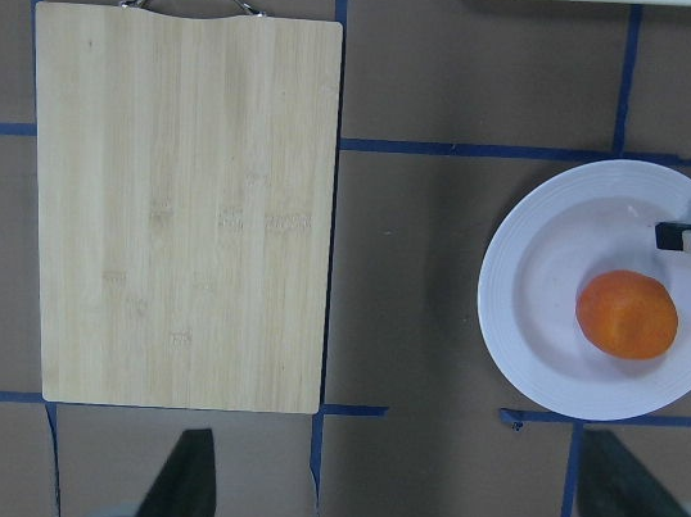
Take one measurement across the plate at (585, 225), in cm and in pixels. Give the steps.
Actual span: about 22.2 cm
Edges: (607, 162), (607, 418)
Span in pixels = 418 - 162 = 256 px
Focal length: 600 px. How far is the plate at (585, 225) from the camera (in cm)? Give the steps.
Depth = focal length * actual span / span in pixels = 600 * 22.2 / 256 = 52.0 cm
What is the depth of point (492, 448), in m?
0.554
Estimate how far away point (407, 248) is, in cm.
51.8
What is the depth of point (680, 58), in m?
0.493
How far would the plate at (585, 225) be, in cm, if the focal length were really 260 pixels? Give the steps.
Depth = focal length * actual span / span in pixels = 260 * 22.2 / 256 = 22.5 cm
